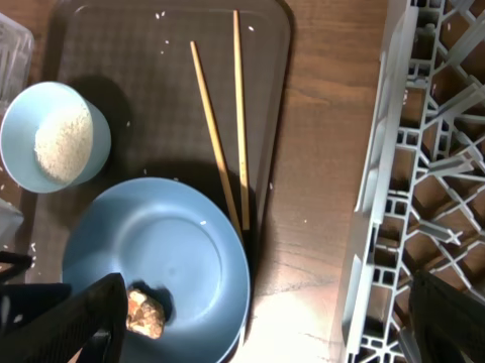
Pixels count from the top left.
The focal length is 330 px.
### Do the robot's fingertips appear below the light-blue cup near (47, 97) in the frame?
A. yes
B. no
A

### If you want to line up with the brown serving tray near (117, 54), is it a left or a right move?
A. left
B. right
A

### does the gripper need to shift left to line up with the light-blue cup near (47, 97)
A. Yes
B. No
A

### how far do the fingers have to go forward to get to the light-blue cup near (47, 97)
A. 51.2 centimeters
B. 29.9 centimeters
B

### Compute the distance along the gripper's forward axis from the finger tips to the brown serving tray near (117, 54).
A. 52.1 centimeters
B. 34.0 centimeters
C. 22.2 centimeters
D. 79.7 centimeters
B

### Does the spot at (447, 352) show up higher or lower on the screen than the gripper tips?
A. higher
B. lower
B

